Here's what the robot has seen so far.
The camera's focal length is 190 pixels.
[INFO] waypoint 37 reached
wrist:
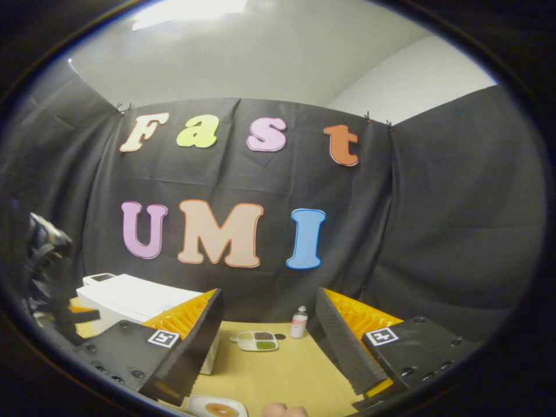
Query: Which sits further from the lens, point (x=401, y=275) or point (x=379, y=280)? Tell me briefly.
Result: I'd go with point (x=379, y=280).
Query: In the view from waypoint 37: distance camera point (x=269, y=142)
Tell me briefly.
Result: Maybe 34.5 in.
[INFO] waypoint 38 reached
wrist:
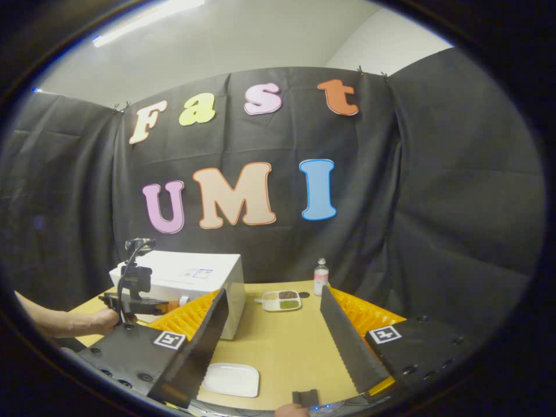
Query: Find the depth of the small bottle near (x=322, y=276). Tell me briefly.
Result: That's 28.3 in.
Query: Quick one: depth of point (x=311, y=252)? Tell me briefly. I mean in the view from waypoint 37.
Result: 32.4 in, roughly.
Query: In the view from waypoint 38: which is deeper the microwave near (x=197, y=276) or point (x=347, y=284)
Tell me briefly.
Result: Point (x=347, y=284) is more distant.
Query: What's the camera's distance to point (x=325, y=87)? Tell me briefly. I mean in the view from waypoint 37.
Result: Roughly 66.4 in.
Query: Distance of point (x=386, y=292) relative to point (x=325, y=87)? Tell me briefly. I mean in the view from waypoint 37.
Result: Around 89.5 in.
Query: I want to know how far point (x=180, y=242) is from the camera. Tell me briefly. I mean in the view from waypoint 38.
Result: Estimated at 34.0 in.
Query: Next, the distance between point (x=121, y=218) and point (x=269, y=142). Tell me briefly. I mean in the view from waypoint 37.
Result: About 34.5 in apart.
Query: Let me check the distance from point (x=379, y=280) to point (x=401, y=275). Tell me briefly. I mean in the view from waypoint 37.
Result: The distance is about 5.5 in.
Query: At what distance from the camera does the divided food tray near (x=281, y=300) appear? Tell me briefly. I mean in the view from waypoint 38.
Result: I'd estimate 27.2 in.
